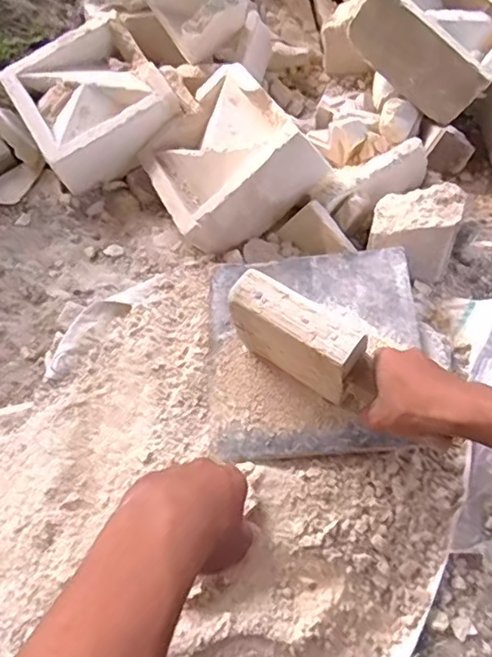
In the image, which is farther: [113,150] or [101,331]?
[113,150]

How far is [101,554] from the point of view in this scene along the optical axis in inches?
11.52

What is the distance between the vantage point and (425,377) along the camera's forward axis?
52.3cm

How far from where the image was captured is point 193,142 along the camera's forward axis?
84.6 centimetres

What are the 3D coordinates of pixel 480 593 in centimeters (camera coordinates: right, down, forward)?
(24.7, 27.8, 61.8)

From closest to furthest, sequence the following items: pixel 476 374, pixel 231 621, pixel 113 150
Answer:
pixel 231 621 → pixel 476 374 → pixel 113 150

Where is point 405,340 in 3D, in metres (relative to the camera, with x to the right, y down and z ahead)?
(0.183, 0.014, 0.666)

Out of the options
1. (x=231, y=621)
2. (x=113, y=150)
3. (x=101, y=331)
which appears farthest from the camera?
(x=113, y=150)

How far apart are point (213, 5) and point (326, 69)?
0.265 metres

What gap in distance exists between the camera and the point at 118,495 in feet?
2.144

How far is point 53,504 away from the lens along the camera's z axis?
635mm

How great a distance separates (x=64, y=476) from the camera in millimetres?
656

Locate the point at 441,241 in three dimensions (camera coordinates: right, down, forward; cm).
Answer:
(24.1, -10.8, 71.2)

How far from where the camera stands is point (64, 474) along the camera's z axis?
25.84 inches

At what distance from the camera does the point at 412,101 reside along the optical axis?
2.734 ft

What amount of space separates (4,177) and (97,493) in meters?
0.508

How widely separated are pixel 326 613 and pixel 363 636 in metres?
0.045

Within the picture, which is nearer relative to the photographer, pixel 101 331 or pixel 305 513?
pixel 305 513

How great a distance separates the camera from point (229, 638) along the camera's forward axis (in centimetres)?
56.4

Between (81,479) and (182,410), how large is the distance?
0.434ft

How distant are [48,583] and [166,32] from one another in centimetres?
78.0

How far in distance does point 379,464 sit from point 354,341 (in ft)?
0.519

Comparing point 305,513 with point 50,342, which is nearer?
point 305,513
